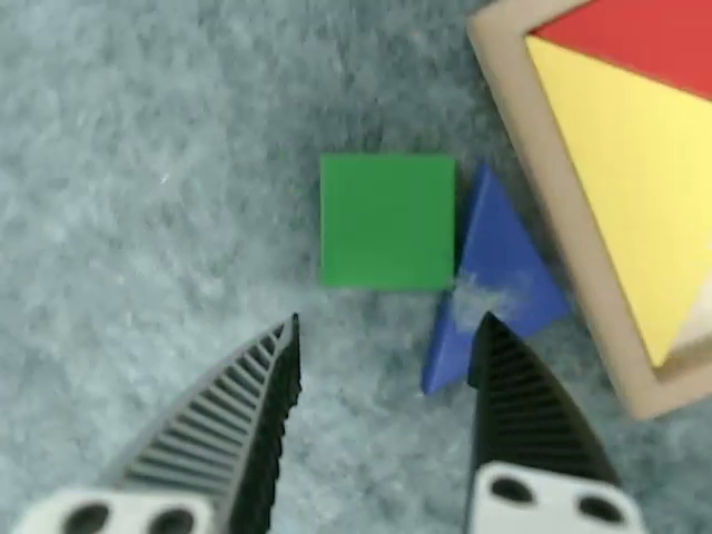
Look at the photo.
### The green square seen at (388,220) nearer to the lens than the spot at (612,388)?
Yes

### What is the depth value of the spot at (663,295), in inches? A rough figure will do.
5 inches

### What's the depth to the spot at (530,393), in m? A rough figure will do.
0.10 meters

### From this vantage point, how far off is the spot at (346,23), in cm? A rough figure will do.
13 centimeters

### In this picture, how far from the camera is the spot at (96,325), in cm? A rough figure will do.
15 centimeters

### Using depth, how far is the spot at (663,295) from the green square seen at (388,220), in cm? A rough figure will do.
8 centimeters

